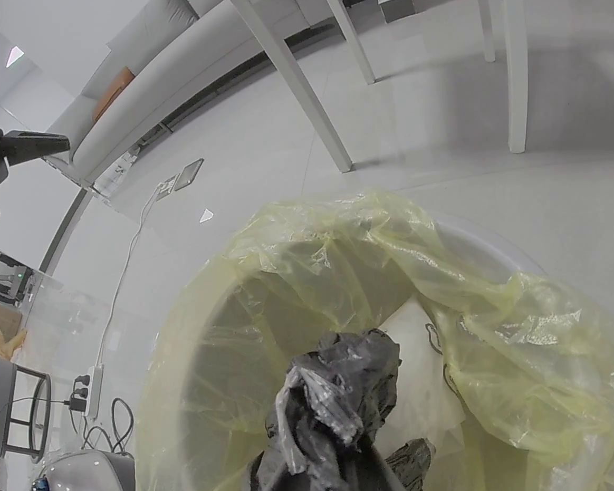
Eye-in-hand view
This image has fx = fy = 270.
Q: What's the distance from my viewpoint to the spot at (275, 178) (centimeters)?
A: Close to 69.7 centimeters.
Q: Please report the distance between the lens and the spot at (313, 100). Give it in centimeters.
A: Roughly 45.0 centimeters from the viewpoint.
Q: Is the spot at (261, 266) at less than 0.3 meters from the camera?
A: yep
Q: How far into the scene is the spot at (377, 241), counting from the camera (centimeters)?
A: The camera is 14.8 centimeters from the spot at (377, 241).
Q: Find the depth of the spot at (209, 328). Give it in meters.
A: The camera is 0.174 meters from the spot at (209, 328).
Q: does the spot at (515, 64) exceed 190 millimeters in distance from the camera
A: yep
